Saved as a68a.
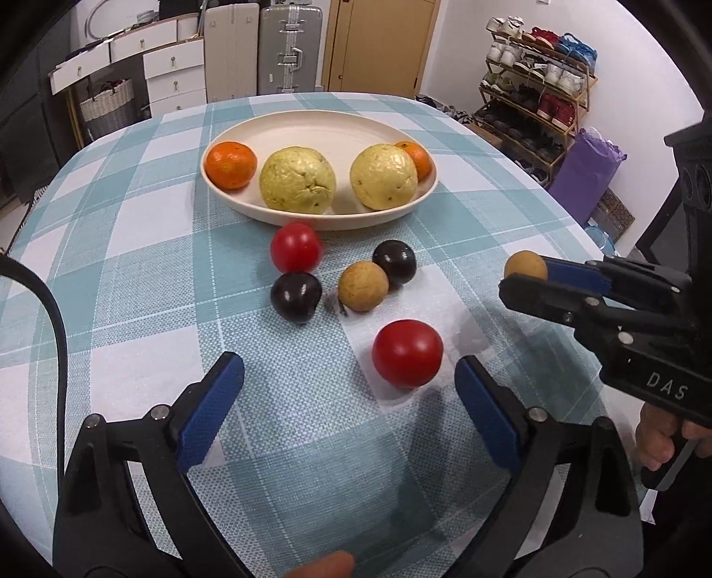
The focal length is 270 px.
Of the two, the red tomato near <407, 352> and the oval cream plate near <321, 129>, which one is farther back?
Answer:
the oval cream plate
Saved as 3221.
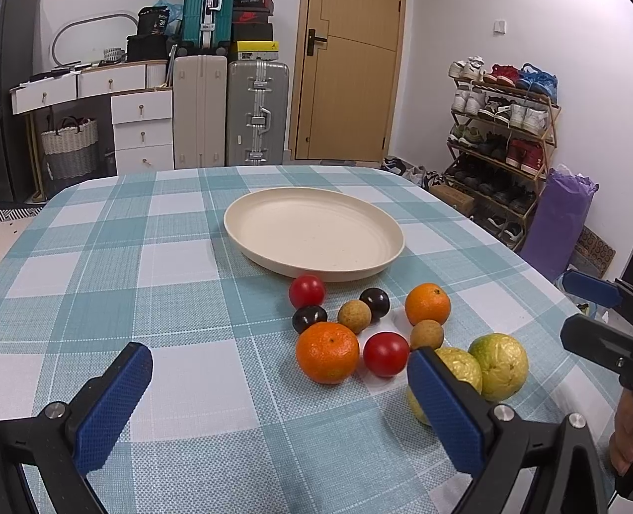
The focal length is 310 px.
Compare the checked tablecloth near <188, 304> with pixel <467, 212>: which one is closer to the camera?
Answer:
the checked tablecloth near <188, 304>
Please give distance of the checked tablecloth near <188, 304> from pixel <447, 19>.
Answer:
2.932 metres
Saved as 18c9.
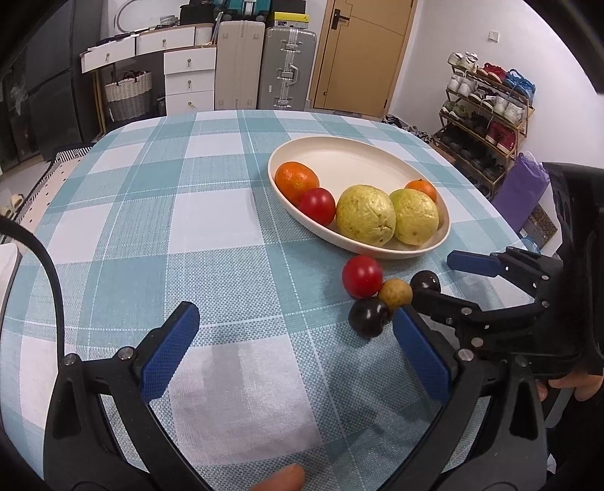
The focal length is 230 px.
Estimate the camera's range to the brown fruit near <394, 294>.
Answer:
0.155 metres
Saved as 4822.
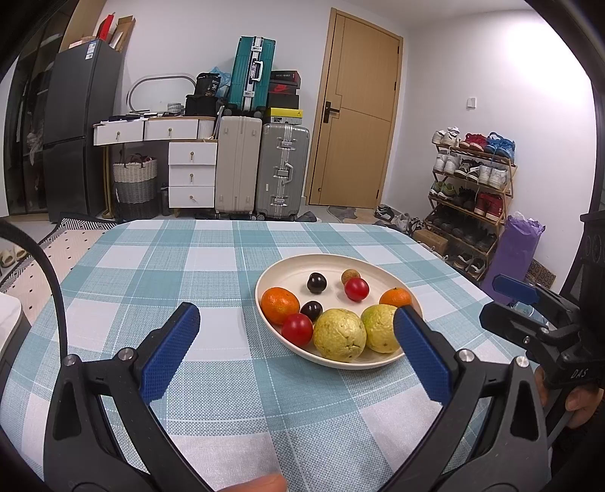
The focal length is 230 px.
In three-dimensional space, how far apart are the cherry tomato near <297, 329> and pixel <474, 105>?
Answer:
2.495 metres
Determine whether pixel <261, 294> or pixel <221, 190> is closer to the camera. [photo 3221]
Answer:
pixel <261, 294>
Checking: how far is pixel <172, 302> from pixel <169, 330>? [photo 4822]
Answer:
0.243 metres
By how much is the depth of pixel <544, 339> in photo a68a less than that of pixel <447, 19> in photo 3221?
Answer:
1.687 metres
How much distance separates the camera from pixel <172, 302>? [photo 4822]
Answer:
0.278 metres
